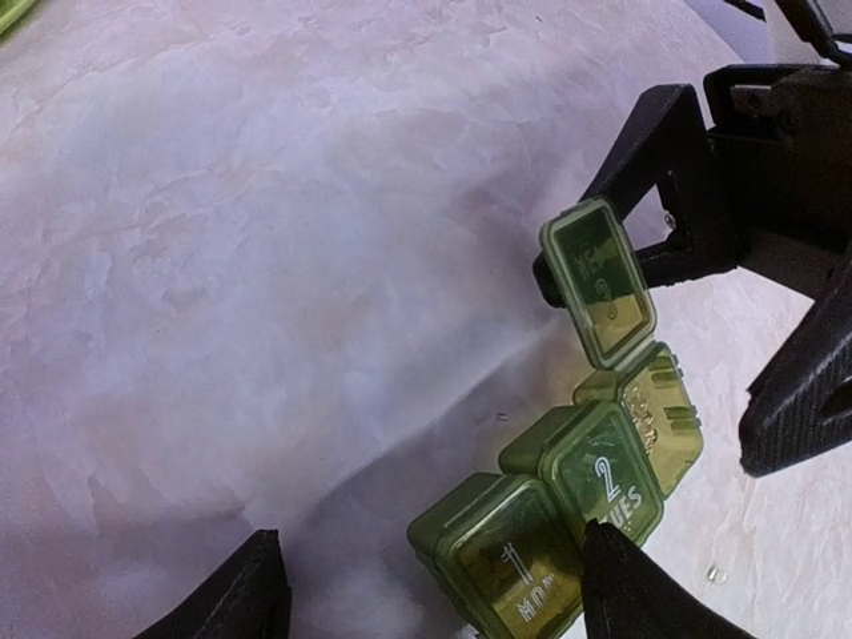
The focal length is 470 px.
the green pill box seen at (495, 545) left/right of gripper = Right.
